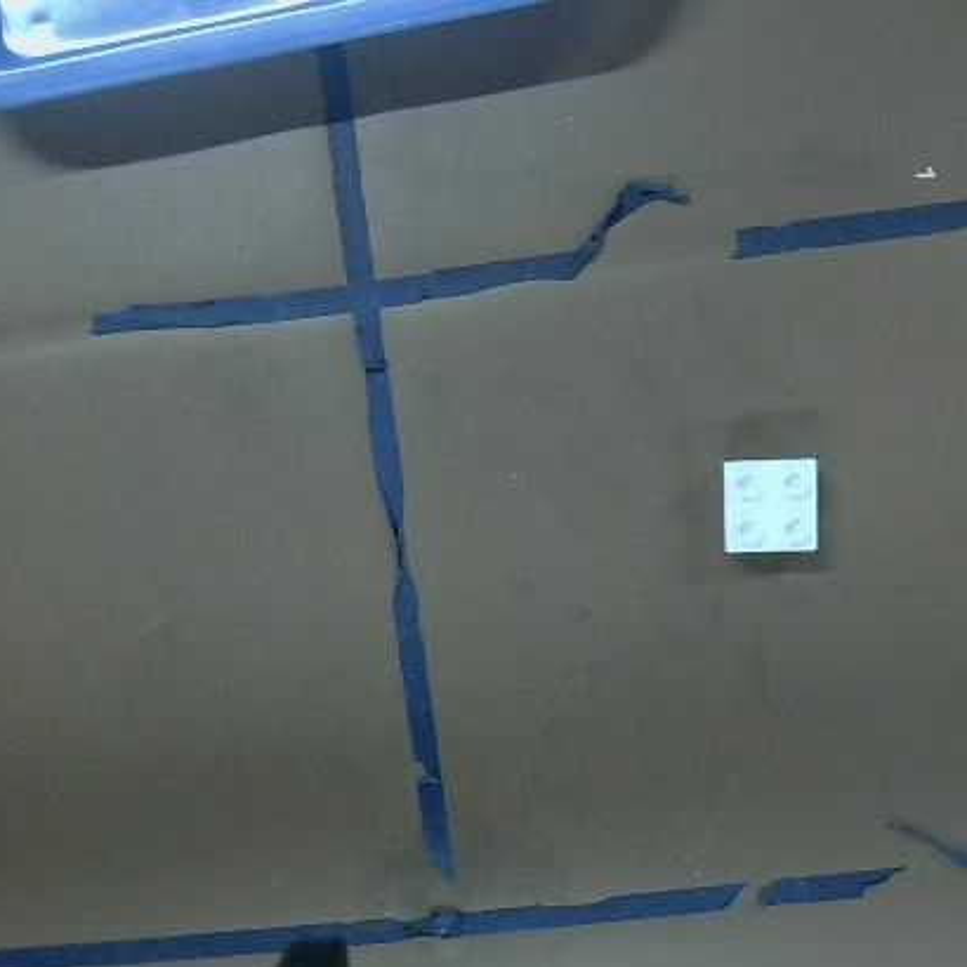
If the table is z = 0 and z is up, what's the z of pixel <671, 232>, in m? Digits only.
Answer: 0.000
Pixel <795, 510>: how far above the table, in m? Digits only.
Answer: 0.019
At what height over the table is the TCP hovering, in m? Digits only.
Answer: 0.245
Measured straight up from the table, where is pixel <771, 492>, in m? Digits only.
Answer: 0.019
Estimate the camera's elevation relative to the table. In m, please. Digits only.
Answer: 0.398
